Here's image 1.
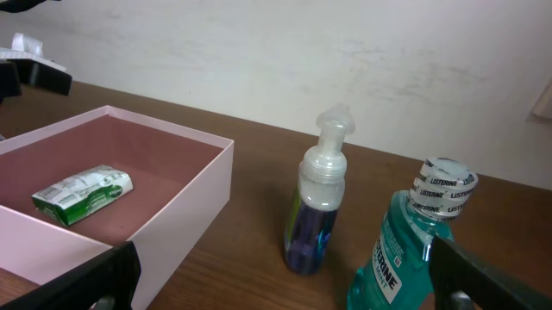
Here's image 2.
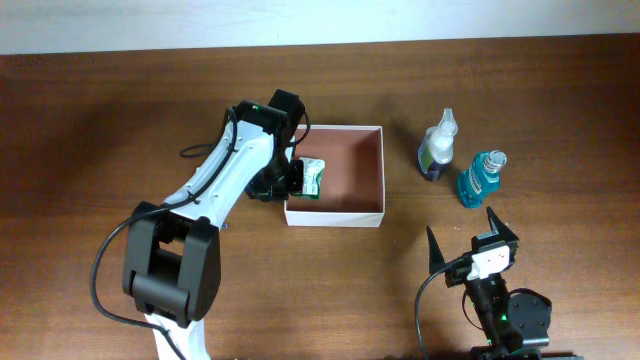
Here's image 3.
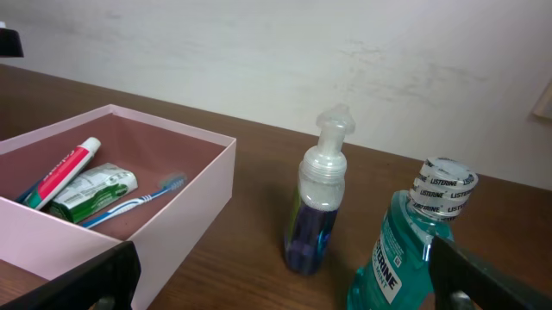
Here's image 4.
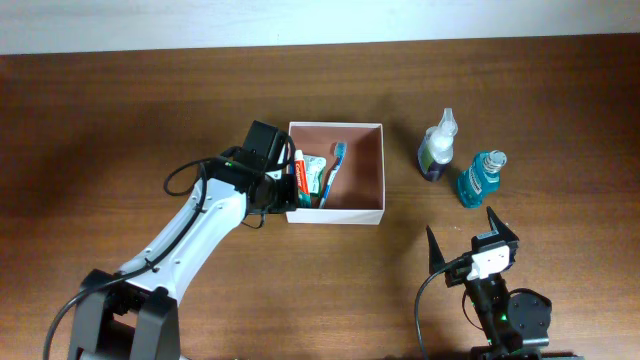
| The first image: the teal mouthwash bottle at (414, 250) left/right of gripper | Right |
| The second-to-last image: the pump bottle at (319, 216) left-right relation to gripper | Right |
